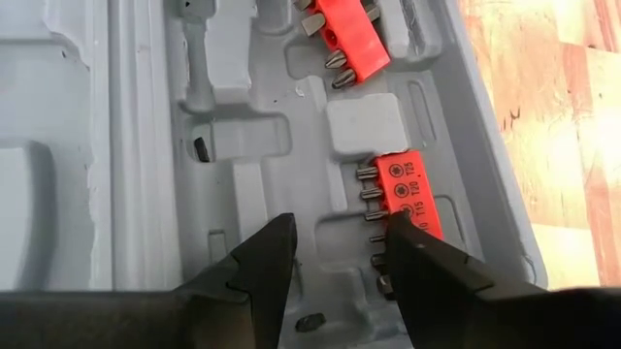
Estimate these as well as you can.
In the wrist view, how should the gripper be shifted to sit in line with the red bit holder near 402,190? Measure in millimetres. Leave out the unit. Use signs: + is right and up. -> [19, 16]
